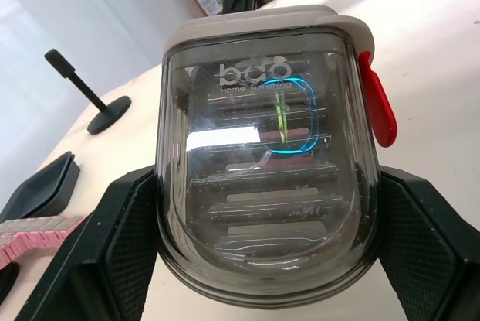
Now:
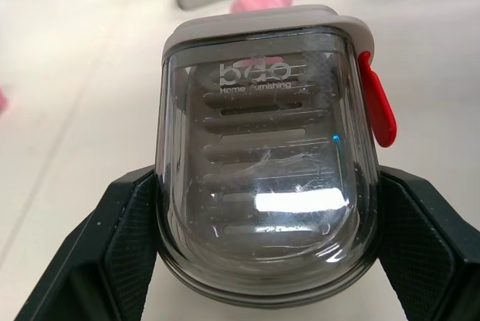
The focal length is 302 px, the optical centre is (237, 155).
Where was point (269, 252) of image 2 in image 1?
moved
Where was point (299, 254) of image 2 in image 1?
moved
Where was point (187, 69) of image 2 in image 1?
moved
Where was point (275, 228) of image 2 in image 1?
moved
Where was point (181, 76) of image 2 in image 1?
moved
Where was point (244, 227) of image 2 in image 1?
moved
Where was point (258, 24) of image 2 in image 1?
moved
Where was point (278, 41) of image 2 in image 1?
moved
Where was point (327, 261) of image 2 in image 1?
moved
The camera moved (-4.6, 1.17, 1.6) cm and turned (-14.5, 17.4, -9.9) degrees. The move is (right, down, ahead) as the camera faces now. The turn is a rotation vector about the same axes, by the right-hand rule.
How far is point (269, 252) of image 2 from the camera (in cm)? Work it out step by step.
Same point in image 1: it moved, so can't triangulate
Estimated depth: about 7.7 cm
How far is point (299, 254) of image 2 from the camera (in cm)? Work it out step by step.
Same point in image 1: it moved, so can't triangulate
Estimated depth: about 7.6 cm
